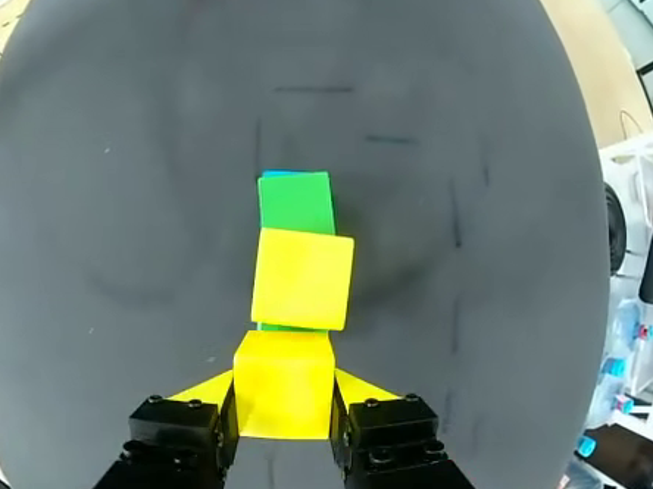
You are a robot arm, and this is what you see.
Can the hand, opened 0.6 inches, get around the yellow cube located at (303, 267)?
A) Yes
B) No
B
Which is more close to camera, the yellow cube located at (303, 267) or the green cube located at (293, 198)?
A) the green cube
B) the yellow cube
B
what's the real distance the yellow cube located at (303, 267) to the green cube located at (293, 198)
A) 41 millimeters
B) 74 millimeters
A
